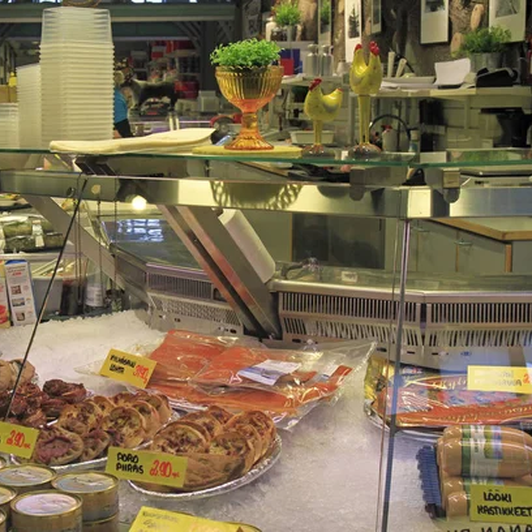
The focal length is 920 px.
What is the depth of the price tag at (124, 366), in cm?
243.6
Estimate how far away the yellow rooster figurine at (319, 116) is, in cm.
213.7
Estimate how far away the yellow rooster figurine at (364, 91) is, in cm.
200.8
